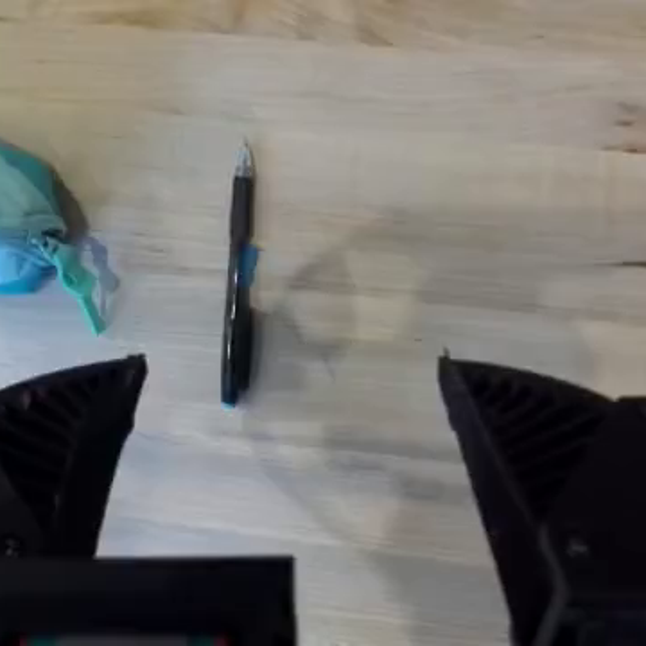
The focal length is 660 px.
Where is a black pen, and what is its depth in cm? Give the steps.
Position in the image: (239, 279)
Edges: (235, 404), (245, 143)
Size in the image = sqrt((245 - 235)**2 + (404 - 143)**2) = 261 px
Actual size ~ 14.7 cm
Depth = focal length * actual size / size in the image = 660 * 14.7 / 261 = 37.2 cm
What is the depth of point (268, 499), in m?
0.381
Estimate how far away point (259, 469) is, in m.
0.380
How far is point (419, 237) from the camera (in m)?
0.364
